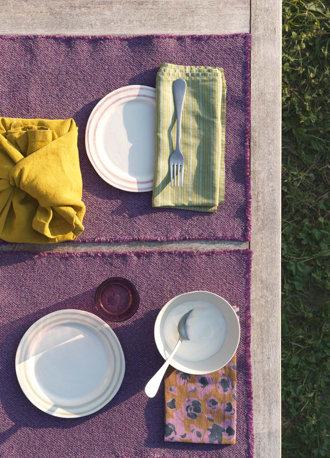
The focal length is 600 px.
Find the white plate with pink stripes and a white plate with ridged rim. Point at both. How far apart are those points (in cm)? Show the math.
White plate with pink stripes: pixel (124, 138), depth ≈ 108.8 cm
White plate with ridged rim: pixel (70, 363), depth ≈ 106.3 cm
Gap in the image plane ≈ 41.4 cm
Depth gap = 108.8 − 106.3 = 2.5 cm
Straight-line distance = √(gap in the image plane² + depth gap²) = √(41.4² + 2.5²) = 41.5 cm
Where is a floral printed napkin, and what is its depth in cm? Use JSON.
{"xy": [202, 406], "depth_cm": 105.2}
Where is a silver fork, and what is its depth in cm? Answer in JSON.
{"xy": [176, 153], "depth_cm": 106.9}
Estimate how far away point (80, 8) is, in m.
1.092
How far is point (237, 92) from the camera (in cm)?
109.3
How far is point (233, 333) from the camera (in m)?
1.025
